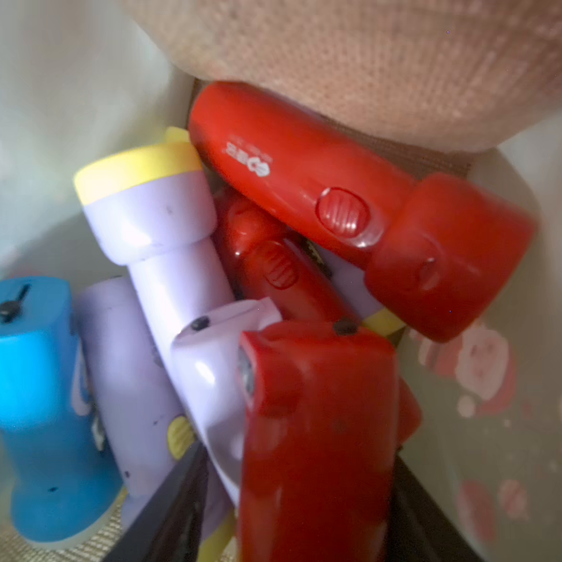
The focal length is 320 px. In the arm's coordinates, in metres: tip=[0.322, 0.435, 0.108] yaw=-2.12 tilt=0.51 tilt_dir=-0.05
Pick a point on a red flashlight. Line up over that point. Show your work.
Red flashlight: pixel (315, 438)
Spot straight below the gripper: (290, 460)
Gap right in the image ≈ 0.012 m
Gap up in the image ≈ 0.021 m
Image right, in the arm's axes = (cos(yaw), sin(yaw)) = (cos(-2.12), sin(-2.12)) = (-0.522, -0.853)
Image up, in the arm's axes = (-sin(yaw), cos(yaw)) = (0.853, -0.522)
Move = gap right × image right + gap up × image up = 0.012 × (-0.522, -0.853) + 0.021 × (0.853, -0.522) = (0.012, -0.021) m
Target = tip + move = (0.322, 0.435) + (0.012, -0.021) = (0.334, 0.414) m
Distance to move = √(0.012² + (-0.021)²) = 0.024 m
Lined up to begin with (within 0.02 m)? 0.024 ≥ 0.02, so no
